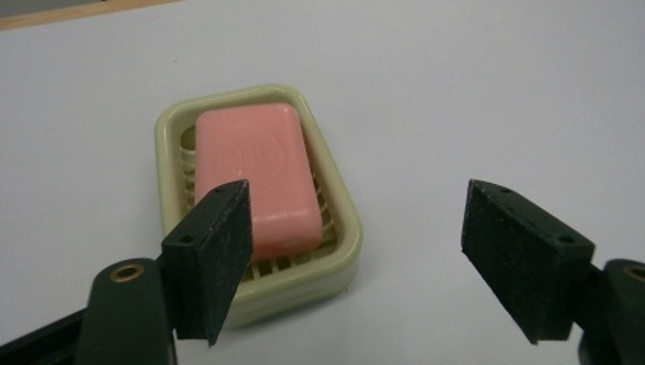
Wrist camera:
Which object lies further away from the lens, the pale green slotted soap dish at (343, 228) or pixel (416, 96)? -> pixel (416, 96)
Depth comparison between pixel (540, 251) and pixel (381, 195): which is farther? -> pixel (381, 195)
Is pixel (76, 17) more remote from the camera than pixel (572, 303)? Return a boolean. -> true
